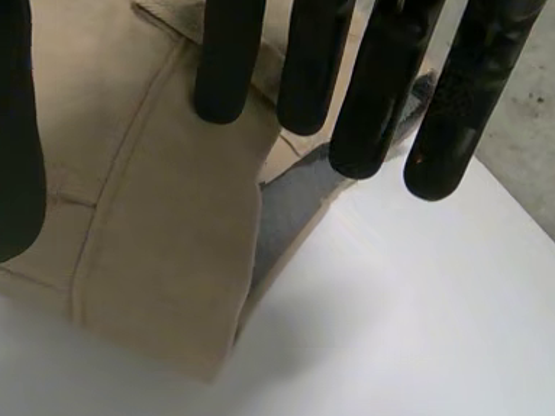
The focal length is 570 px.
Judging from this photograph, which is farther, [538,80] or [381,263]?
[538,80]

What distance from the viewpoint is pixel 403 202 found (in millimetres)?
360

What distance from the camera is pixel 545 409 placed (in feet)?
0.95

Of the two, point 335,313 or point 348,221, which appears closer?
point 335,313

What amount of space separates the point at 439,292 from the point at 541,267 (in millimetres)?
206

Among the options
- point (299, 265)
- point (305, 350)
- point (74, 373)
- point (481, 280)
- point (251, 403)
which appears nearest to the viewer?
point (74, 373)

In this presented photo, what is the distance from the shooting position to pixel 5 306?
0.14 m

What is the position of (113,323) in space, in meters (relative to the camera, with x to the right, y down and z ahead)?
(-0.044, 0.031, 0.151)

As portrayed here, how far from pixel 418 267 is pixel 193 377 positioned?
17.8cm

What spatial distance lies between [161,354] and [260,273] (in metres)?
0.06

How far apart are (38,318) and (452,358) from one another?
7.42 inches

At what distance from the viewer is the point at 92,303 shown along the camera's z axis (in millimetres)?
150

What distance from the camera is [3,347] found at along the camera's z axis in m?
0.13

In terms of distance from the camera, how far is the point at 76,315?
14.7cm

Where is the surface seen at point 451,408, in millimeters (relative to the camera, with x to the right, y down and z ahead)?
(70, 81, 232)

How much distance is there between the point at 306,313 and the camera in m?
0.21

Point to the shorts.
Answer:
(142,174)

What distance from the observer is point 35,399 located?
0.408 ft
